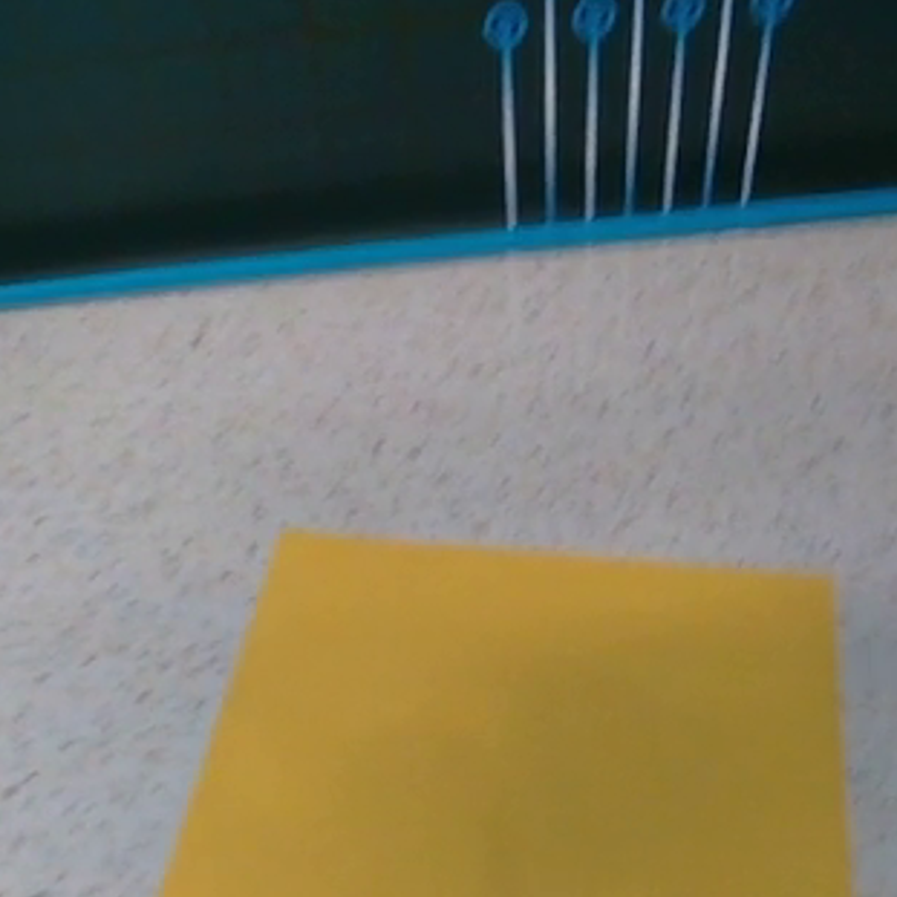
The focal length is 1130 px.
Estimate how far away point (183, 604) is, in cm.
38.9
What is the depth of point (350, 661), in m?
0.369
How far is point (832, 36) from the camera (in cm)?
47.7
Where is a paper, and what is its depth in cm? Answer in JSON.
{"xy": [509, 889], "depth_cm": 31.5}
